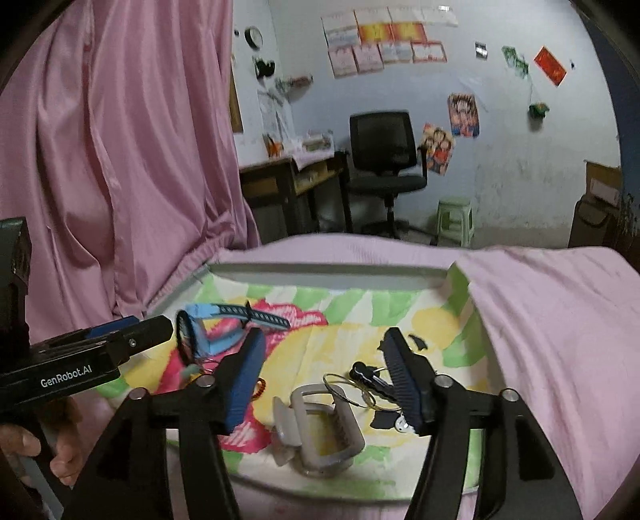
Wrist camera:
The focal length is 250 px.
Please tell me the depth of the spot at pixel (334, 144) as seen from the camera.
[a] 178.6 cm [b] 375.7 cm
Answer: a
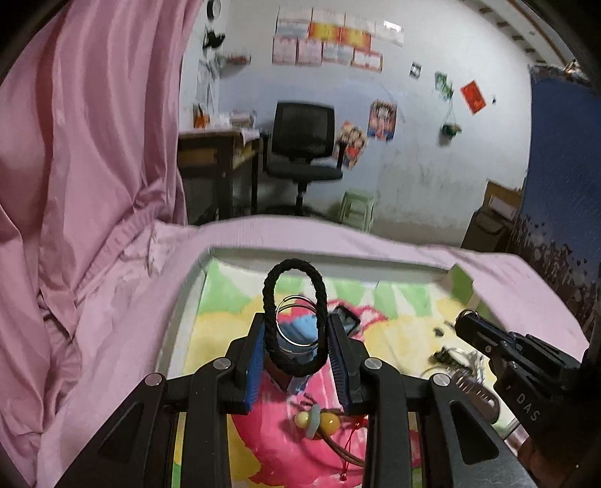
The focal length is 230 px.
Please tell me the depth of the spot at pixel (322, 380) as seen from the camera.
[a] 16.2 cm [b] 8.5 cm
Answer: a
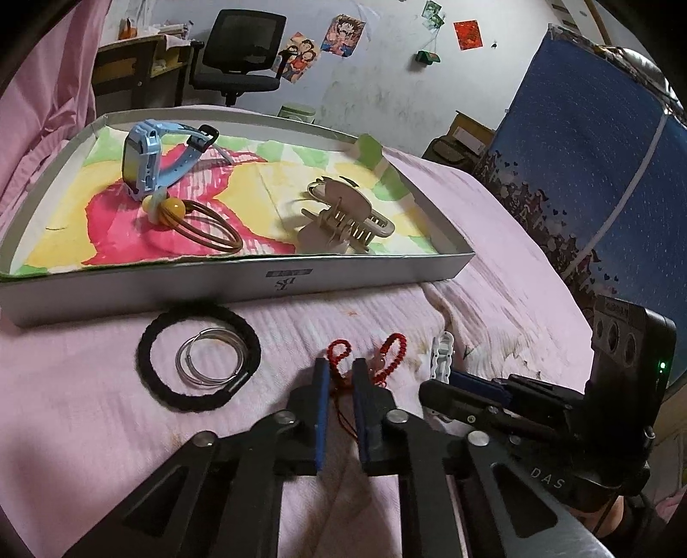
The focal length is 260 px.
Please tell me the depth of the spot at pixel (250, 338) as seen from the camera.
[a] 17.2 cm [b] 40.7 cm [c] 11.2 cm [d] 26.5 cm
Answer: c
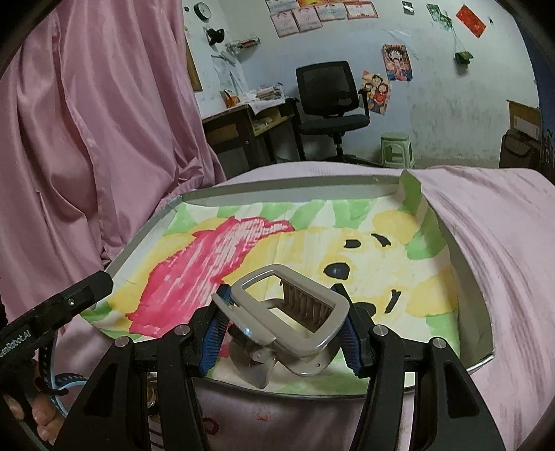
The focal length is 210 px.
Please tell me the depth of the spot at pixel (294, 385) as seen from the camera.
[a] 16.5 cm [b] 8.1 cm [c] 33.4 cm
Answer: b
